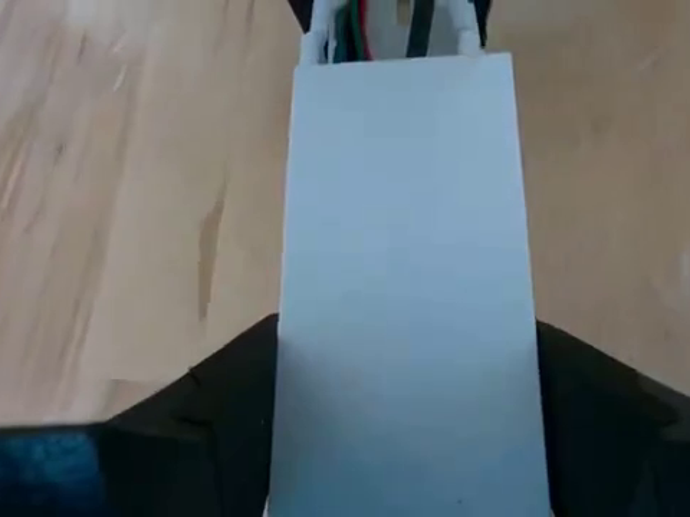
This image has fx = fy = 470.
Q: Checking: how far is the flat white cover at (400, 259) from my camera right now in millimetres?
A: around 87 mm
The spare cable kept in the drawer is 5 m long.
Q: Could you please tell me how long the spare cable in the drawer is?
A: The spare cable in the drawer is 5 m long.
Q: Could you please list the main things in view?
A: Pale flat panel, coloured wires, dark gripper parts, wooden surface
Q: What's the depth of the point at (253, 241) in this frame in millimetres?
A: around 149 mm
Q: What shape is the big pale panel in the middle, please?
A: Rectangular
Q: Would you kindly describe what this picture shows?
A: A pale, flat panel extends over a light wooden surface, with dark parts on either side and a few wires at the top.
Q: Which of the point at (151, 28) and the point at (118, 292) is at the greater distance from the camera?
A: the point at (151, 28)
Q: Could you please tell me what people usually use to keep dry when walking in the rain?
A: An umbrella or a raincoat
